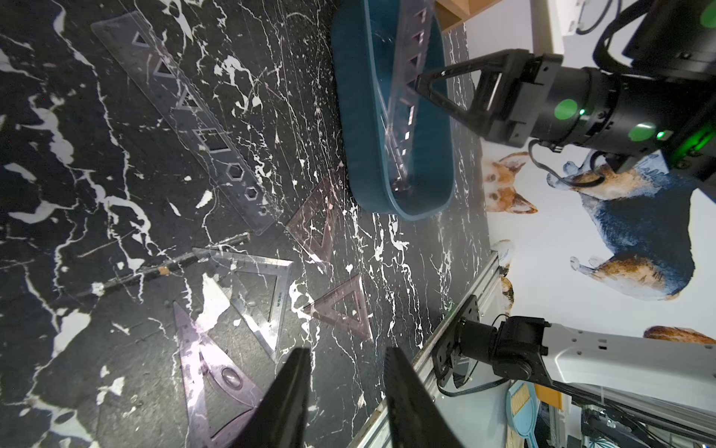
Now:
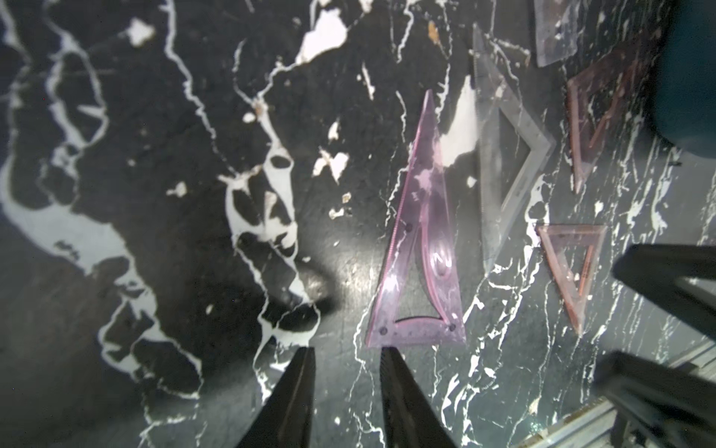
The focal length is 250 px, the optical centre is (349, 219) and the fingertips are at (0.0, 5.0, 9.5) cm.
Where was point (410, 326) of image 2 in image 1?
[227, 430]
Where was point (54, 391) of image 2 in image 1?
out of view
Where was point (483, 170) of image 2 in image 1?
[242, 312]
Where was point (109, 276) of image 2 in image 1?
out of view
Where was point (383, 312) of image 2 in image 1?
[198, 438]
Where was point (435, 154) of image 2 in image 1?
[198, 329]
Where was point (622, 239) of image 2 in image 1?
[379, 271]
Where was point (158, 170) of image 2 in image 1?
out of view
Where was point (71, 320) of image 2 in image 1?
out of view
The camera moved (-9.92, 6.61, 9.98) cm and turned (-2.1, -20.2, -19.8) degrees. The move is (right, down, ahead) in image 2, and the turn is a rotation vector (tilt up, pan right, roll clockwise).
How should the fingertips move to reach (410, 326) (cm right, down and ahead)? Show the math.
Match in image 1: (227, 430)
Lens distortion: small
Corrected for the turn = (227, 430) rotated by (2.1, 20.2, 19.8) degrees = (273, 357)
Parallax in x = 273 − 410 = -137 px
Pixels from centre = 273 − 349 = -76 px
Depth = (focal length × move right − pixels from centre × move ahead) / parallax = (250 × (-9.92) − (-76) × 9.98) / (-137) = (-2480 − (-758.48)) / (-137) = -1721.52 / (-137) = 12.6 cm
Right of the camera ≈ 3.1 cm
Down from the camera ≈ 5.1 cm
Offset = (right, down, depth) − fingertips = (3.1, 5.1, 12.6) − (0.0, 5.0, 9.5) = (3.1, 0.1, 3.1) cm
Between the fingers? no
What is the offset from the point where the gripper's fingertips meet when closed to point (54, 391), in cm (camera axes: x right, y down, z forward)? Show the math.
Match in image 1: out of view, so can't triangulate
Depth ≈ 7.8 cm
Right of the camera ≈ -9.3 cm
Down from the camera ≈ 5.1 cm
Offset = (right, down, depth) − fingertips = (-9.3, 5.1, 7.8) − (0.0, 5.0, 9.5) = (-9.3, 0.1, -1.7) cm
Between the fingers? no
